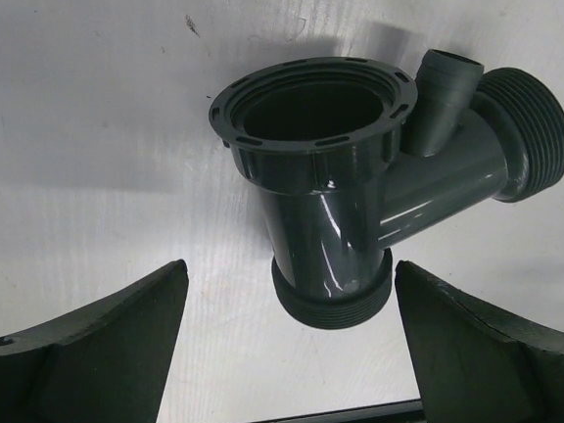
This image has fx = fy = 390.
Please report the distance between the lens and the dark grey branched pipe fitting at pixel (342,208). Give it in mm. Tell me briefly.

Its depth is about 127 mm.

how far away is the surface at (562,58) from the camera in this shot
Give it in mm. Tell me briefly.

Close to 187 mm.

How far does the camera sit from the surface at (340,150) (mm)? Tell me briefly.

Estimated at 108 mm.

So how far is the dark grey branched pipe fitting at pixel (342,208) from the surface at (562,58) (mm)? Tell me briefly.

Roughly 153 mm in a straight line.

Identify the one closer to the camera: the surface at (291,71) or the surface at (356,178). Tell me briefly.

The surface at (356,178) is nearer.

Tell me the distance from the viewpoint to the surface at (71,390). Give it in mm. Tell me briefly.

Maybe 75 mm.

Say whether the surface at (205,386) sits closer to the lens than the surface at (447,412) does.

No.

